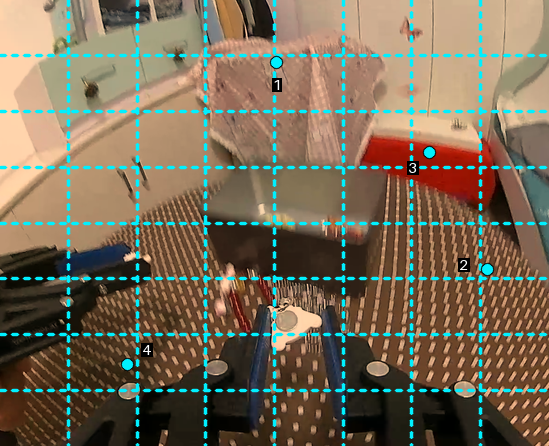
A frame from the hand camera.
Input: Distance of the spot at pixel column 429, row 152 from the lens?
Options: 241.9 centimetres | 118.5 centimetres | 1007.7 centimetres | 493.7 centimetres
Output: 118.5 centimetres
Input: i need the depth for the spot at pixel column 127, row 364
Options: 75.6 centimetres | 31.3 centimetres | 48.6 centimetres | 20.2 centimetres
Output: 20.2 centimetres
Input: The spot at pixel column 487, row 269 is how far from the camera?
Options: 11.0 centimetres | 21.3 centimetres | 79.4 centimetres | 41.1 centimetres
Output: 21.3 centimetres
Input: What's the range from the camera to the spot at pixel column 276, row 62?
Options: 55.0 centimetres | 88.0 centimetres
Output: 88.0 centimetres
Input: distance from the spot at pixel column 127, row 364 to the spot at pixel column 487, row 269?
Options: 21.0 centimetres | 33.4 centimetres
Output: 33.4 centimetres
